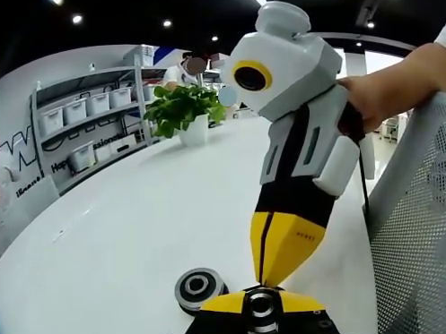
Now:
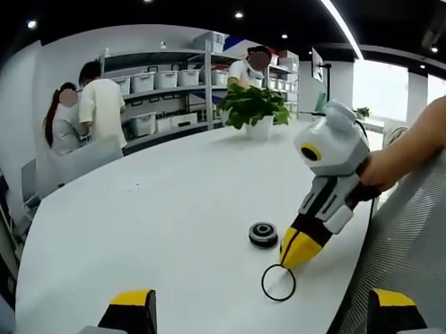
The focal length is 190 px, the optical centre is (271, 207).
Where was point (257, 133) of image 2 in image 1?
[193, 138]
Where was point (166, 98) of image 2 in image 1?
[102, 124]
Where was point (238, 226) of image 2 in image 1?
[164, 279]
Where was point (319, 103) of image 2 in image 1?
hidden
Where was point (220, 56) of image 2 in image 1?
[150, 69]
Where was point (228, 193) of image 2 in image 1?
[152, 223]
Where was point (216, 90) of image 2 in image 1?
[151, 106]
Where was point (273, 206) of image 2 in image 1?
[213, 229]
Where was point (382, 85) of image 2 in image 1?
hidden
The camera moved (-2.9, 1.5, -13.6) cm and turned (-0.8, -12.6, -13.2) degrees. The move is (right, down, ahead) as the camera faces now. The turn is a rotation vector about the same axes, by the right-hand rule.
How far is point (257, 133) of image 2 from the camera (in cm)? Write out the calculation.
Same point in image 1: (193, 138)
Lens distortion: too large to triangulate
Depth by eye ≈ 90.9 cm
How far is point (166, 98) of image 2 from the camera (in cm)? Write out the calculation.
Same point in image 1: (102, 124)
Lens distortion: too large to triangulate
Depth by eye ≈ 217.9 cm
